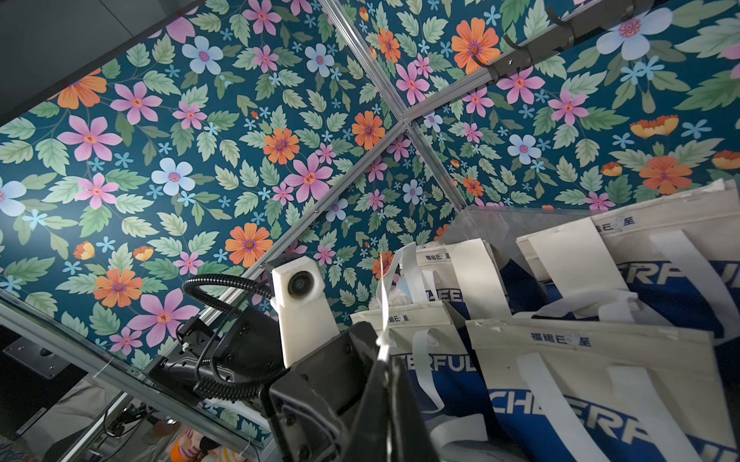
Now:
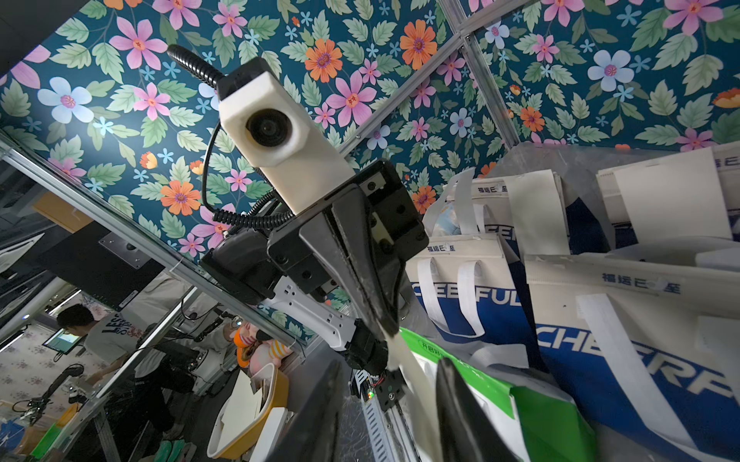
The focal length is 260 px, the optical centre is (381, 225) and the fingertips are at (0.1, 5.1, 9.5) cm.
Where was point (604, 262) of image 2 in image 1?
[529, 323]
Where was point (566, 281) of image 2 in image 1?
[504, 343]
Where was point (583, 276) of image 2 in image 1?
[517, 337]
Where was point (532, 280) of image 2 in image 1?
[476, 345]
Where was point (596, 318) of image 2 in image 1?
[534, 377]
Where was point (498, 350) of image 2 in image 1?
[455, 425]
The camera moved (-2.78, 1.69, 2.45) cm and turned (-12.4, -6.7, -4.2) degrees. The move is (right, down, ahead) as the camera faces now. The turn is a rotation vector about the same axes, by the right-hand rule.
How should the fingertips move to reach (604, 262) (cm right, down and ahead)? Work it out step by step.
Same point in image 1: (529, 323)
Lens distortion: small
Corrected for the turn = (529, 323) rotated by (12.4, 6.7, 4.2) degrees = (555, 279)
Shift in x = 555 - 604 = -49 px
Pixels from centre = 555 - 381 = 174 px
Depth = (focal length · move right - pixels from centre · move ahead) / shift = (260 · (-2.78) - 174 · 2.45) / (-49) = (-722.8 - 426.3) / (-49) = -1149.1 / (-49) = 23.5 cm
Right of the camera ≈ 20.2 cm
Down from the camera ≈ 3.2 cm
From the fingertips = (right, down, depth) - fingertips = (20.2, 3.2, 23.5) - (0.1, 5.1, 9.5) = (20.1, -1.9, 14.0) cm
Between the fingers? no
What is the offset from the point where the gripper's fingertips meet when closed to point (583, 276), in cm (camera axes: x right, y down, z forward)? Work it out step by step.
Same point in image 1: (517, 337)
Lens distortion: small
Corrected for the turn = (517, 337) rotated by (12.4, 6.7, 4.2) degrees = (540, 291)
Shift in x = 540 - 583 = -43 px
Pixels from centre = 540 - 381 = 159 px
Depth = (focal length · move right - pixels from centre · move ahead) / shift = (260 · (-2.78) - 159 · 2.45) / (-43) = (-722.8 - 389.55) / (-43) = -1112.35 / (-43) = 25.9 cm
Right of the camera ≈ 20.1 cm
Down from the camera ≈ 4.8 cm
From the fingertips = (right, down, depth) - fingertips = (20.1, 4.8, 25.9) - (0.1, 5.1, 9.5) = (20.0, -0.3, 16.4) cm
Between the fingers? no
